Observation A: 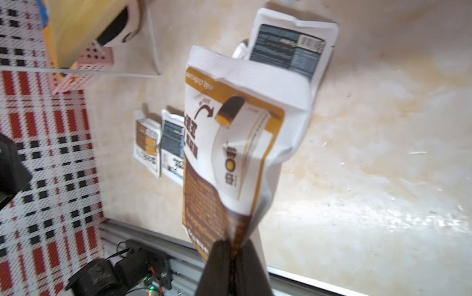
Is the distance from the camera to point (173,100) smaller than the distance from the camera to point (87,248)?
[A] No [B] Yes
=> B
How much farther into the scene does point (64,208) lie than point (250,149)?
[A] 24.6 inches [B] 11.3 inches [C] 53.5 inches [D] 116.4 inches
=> A
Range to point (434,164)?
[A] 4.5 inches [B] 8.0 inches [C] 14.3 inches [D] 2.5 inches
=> B
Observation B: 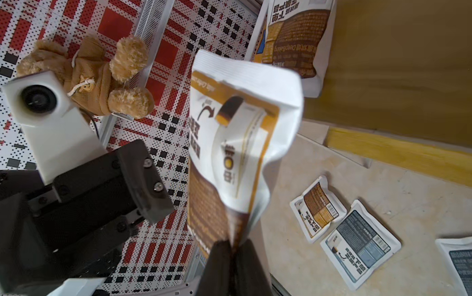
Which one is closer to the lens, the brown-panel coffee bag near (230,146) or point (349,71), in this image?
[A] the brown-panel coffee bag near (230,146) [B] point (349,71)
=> A
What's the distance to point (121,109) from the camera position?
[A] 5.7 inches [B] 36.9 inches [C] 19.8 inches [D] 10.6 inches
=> C
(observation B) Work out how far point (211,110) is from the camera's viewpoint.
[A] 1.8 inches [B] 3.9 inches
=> B
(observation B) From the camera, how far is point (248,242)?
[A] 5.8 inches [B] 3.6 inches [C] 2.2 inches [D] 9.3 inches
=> B
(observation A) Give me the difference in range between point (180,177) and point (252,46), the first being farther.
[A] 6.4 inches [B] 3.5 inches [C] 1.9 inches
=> A
